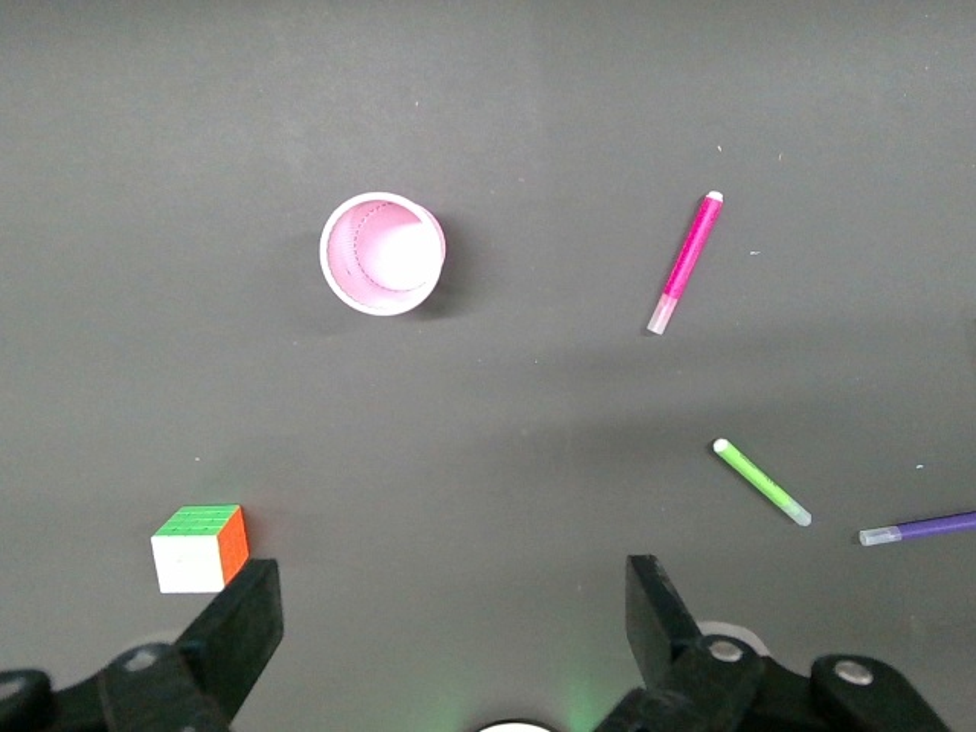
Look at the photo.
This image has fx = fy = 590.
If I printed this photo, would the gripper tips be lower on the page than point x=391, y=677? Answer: No.
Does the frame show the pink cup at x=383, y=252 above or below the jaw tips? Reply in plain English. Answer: In the frame, the pink cup at x=383, y=252 is above the jaw tips.
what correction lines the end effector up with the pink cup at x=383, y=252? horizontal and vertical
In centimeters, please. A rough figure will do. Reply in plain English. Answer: Shift it 9cm left and 14cm up.
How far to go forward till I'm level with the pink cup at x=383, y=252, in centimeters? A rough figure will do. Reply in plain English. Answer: 38cm along the approach axis.
